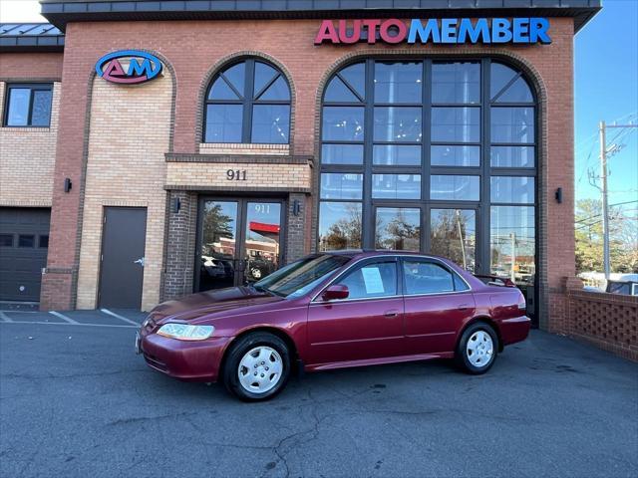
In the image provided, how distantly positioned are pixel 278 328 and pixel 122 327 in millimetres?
4760

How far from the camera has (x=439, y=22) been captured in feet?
30.0

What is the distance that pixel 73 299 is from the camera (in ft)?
30.5

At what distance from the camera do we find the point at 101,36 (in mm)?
9773

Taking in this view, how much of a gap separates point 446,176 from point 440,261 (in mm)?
4561

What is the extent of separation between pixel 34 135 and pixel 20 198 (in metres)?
1.69

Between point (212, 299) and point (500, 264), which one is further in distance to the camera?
point (500, 264)

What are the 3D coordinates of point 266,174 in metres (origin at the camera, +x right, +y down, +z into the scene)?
(-1.15, -1.41, 8.93)

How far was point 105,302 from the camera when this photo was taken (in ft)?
31.0

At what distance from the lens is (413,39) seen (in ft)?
29.5

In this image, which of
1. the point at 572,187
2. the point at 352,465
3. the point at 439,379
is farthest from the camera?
the point at 572,187

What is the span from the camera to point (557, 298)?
27.8 feet

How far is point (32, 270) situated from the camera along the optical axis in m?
10.9

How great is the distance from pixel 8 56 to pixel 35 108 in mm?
1619

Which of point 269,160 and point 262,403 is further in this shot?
point 269,160

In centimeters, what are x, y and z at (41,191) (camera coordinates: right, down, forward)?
(-724, -123, 1060)

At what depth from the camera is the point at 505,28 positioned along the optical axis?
8906 mm

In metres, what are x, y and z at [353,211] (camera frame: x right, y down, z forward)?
(0.79, -0.63, 9.37)

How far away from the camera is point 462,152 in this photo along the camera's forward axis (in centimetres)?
933

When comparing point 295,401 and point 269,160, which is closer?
point 295,401

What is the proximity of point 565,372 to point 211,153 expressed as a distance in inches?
308

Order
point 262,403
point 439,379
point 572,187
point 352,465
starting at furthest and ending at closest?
1. point 572,187
2. point 439,379
3. point 262,403
4. point 352,465

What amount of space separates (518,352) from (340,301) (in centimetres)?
380
